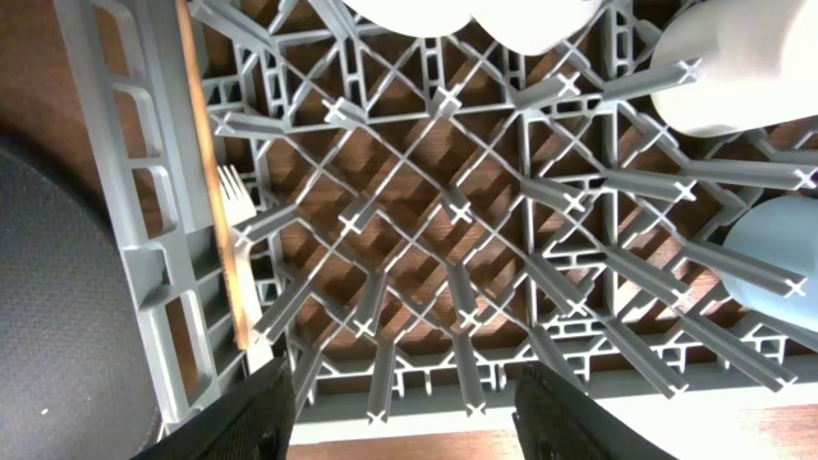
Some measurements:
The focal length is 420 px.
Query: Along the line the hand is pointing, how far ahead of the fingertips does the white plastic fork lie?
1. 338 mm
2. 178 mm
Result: 2. 178 mm
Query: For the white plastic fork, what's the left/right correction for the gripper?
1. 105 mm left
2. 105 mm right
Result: 1. 105 mm left
